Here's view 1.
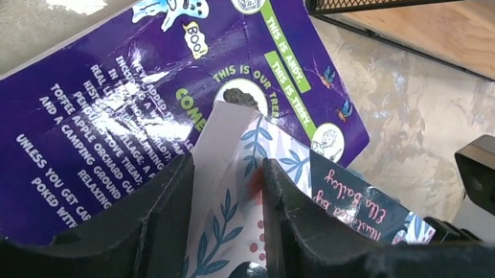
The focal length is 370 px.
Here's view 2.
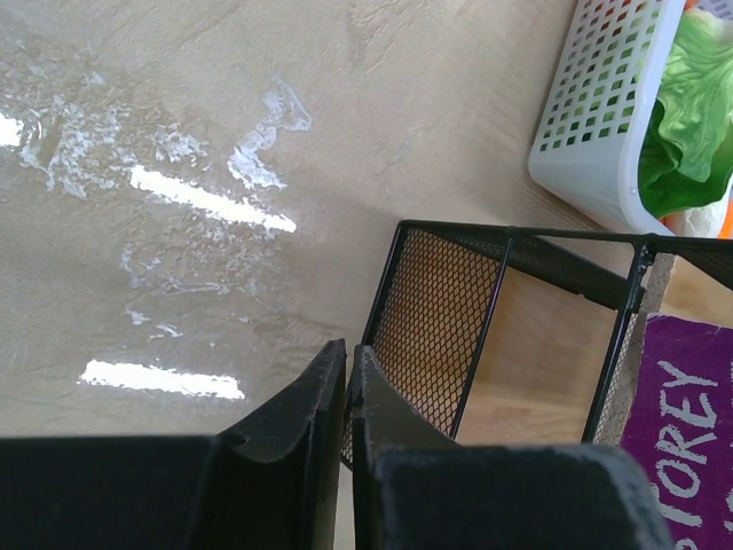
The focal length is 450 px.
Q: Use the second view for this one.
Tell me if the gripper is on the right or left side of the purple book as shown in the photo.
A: Left.
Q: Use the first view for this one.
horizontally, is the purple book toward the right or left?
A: Left.
